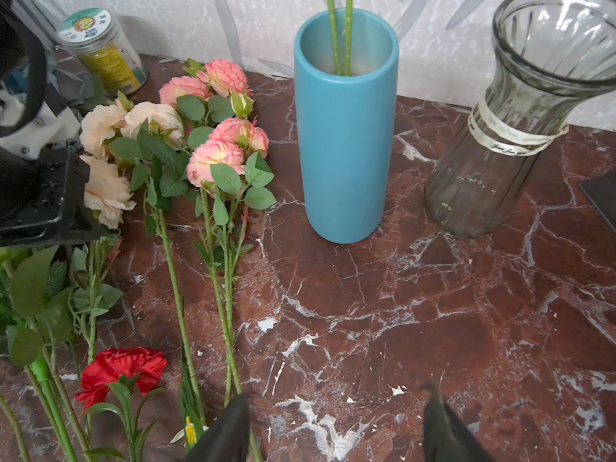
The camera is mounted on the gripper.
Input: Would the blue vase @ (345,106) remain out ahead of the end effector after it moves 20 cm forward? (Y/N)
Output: N
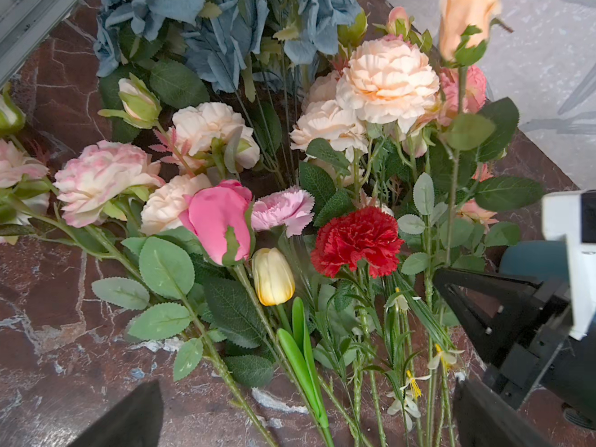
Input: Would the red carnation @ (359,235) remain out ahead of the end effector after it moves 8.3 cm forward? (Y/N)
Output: Y
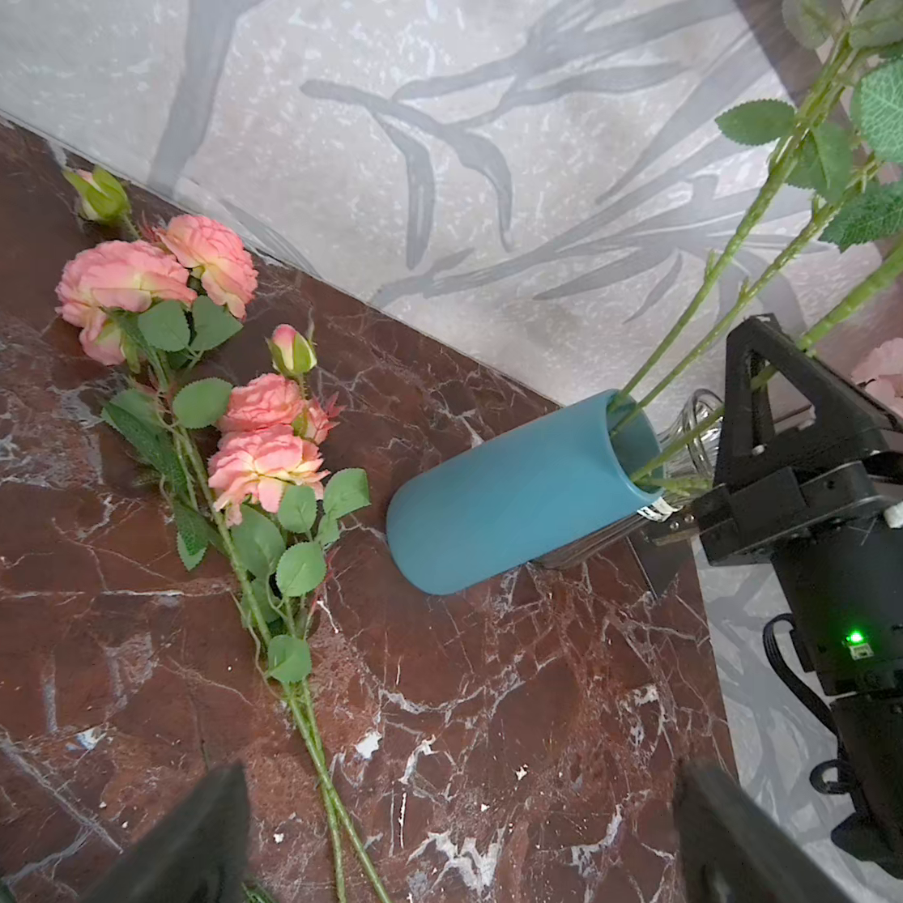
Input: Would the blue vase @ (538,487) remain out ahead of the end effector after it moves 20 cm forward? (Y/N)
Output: Y
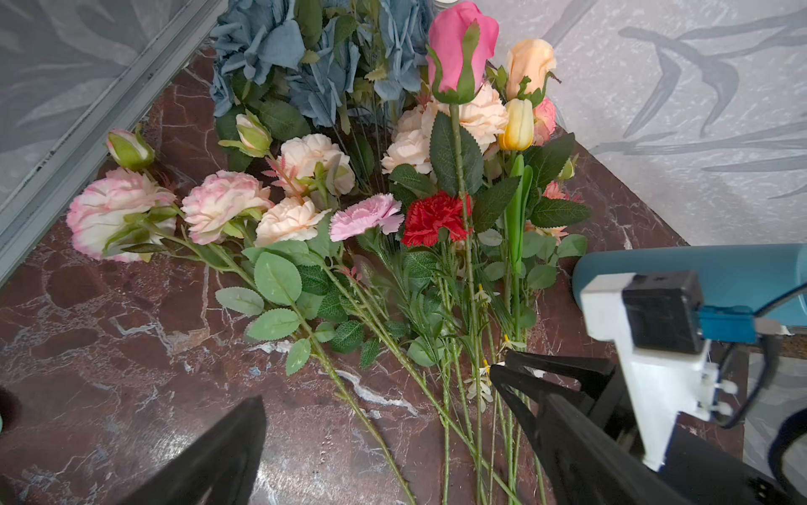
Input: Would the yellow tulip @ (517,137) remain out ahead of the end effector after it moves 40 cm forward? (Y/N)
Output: N
